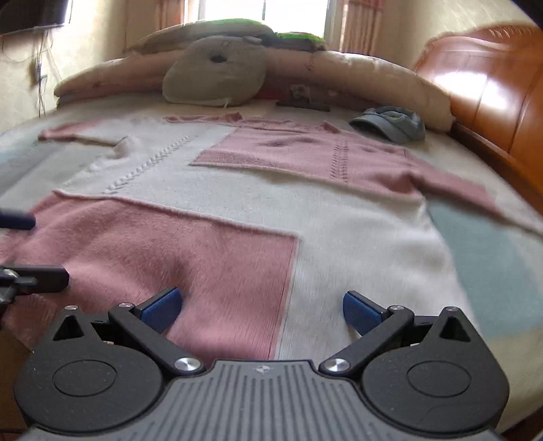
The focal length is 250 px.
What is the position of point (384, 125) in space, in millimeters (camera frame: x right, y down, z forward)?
(280, -249, 495)

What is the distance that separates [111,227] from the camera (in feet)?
0.606

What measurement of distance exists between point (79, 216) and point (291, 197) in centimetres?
20.2

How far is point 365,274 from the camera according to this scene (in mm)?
166

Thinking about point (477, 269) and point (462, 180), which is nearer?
point (477, 269)

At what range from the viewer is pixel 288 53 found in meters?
0.698

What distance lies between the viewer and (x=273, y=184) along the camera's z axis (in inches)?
9.98

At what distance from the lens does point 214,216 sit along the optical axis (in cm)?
20.2

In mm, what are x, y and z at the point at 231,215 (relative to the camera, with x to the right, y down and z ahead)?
(-25, -15, 206)

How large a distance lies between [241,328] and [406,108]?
917 millimetres

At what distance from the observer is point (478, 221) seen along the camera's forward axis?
0.246 meters

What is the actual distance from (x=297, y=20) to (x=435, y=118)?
6.904 feet

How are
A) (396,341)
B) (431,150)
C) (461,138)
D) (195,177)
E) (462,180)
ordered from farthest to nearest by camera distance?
(461,138) > (431,150) > (462,180) > (195,177) > (396,341)

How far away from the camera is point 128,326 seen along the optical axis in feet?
0.230

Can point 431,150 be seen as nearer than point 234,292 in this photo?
No

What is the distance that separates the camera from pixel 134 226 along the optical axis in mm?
187

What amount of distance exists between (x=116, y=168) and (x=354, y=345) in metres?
0.325

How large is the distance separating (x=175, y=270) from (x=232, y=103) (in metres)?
0.586

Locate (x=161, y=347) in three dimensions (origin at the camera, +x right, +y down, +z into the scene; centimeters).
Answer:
(-2.9, 3.2, 6.2)

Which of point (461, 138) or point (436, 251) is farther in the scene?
point (461, 138)

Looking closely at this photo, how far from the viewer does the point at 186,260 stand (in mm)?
163

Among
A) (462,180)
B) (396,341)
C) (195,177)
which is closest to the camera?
(396,341)

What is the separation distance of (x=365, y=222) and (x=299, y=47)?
2.691ft
